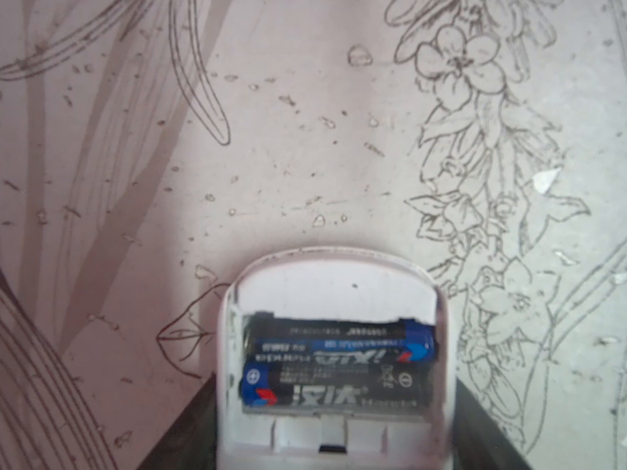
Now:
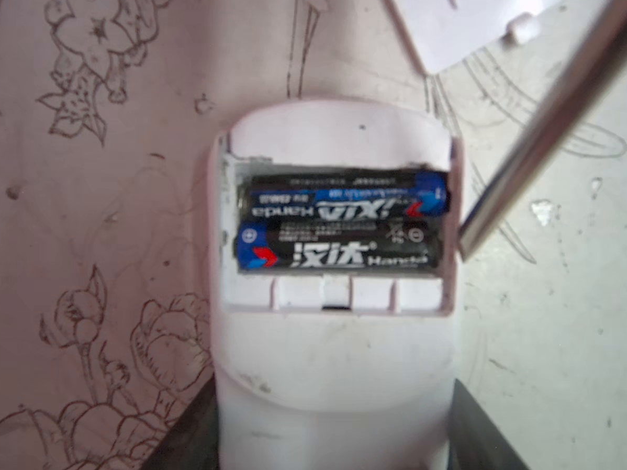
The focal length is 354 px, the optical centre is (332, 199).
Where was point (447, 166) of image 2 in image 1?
moved
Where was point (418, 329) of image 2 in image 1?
moved
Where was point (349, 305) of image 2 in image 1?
moved
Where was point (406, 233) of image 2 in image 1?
moved
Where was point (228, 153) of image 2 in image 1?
moved
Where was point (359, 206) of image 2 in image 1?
moved
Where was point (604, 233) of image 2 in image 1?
out of view
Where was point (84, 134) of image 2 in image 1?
out of view
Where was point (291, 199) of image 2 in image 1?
moved
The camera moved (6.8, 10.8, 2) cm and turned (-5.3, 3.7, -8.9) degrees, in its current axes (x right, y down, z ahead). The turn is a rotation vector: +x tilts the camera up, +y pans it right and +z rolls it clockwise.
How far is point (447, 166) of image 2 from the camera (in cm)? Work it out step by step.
Match in image 1: it moved, so can't triangulate
Depth ~ 7.4 cm
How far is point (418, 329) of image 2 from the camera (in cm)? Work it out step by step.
Match in image 1: it moved, so can't triangulate
Depth ~ 7.5 cm
